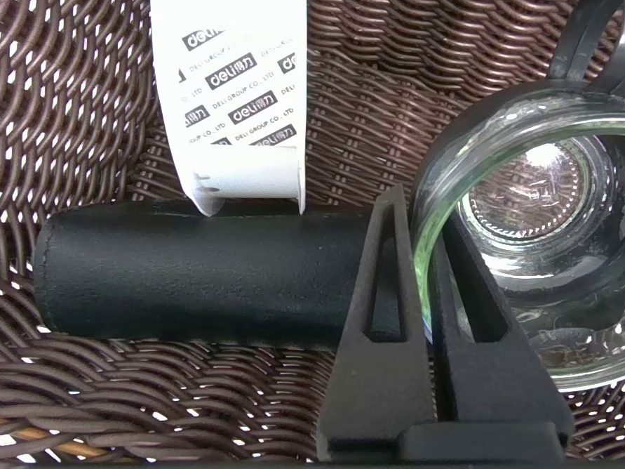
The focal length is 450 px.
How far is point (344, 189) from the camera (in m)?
0.216
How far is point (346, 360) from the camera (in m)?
0.090
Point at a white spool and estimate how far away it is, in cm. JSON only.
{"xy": [232, 83], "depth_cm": 11.6}
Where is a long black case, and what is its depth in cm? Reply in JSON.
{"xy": [200, 273], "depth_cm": 14.6}
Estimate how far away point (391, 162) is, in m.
0.221
